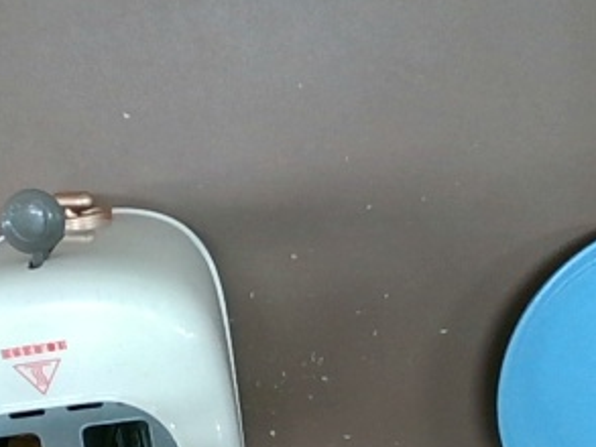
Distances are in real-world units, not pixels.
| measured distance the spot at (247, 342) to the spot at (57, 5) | 210 mm. |
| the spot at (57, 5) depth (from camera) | 410 mm. |
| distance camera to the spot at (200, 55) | 425 mm. |
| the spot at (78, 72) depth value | 416 mm. |
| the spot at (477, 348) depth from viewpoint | 469 mm. |
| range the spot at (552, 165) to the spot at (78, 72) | 262 mm. |
